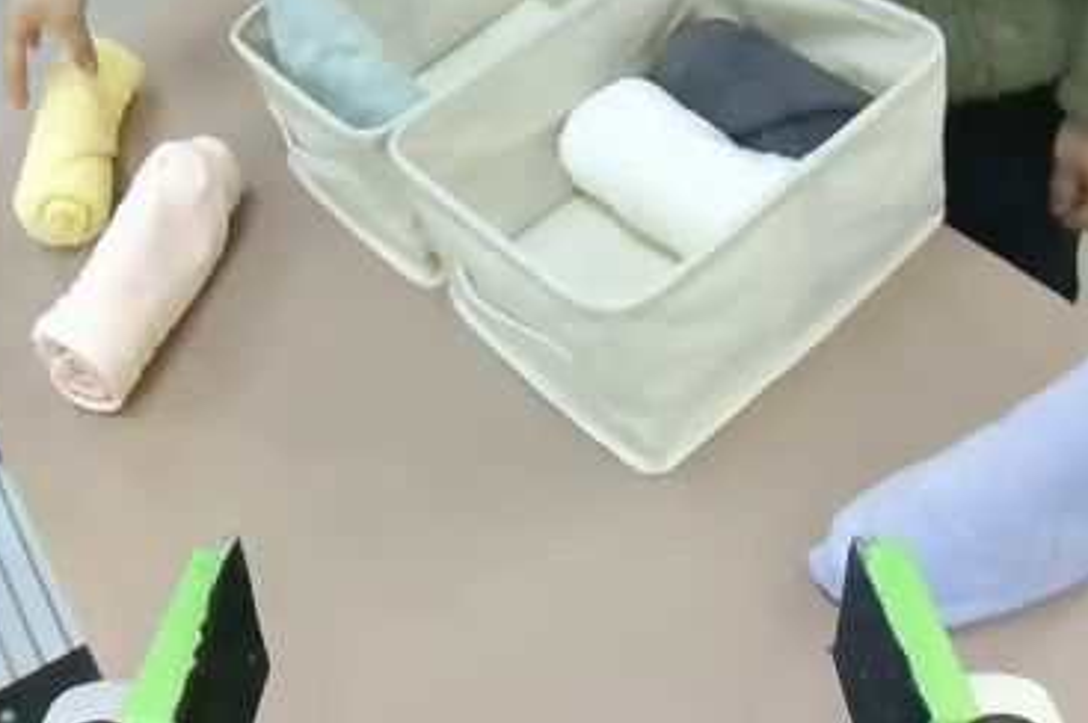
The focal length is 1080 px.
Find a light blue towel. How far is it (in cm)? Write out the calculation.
Position in the image: (330, 51)
Edges: (281, 66), (345, 4)
Size in pixels = sqrt((345 - 281)^2 + (66 - 4)^2) = 89 px
Actual size ≈ 6.5 cm
Depth = focal length * actual size / size in pixels = 1080 * 6.5 / 89 = 78.9 cm
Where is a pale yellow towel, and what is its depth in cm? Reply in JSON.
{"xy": [66, 185], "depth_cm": 83.7}
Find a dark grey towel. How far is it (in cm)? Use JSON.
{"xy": [724, 72], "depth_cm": 70.0}
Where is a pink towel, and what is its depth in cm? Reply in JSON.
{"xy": [164, 238], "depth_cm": 75.6}
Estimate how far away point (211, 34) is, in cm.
104.7
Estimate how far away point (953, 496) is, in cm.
47.6
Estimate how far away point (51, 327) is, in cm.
70.2
